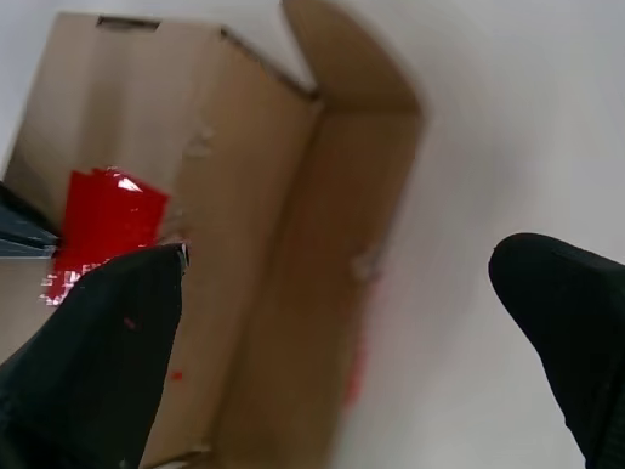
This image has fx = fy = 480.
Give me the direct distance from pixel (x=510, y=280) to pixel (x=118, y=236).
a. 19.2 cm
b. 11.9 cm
b
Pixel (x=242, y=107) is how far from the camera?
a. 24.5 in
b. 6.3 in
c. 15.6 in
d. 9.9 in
b
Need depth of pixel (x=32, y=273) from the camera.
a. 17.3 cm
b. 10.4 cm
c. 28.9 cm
a
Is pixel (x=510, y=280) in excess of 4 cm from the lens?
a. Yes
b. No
a
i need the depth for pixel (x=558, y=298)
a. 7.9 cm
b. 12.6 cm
a
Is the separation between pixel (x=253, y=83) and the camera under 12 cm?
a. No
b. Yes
a
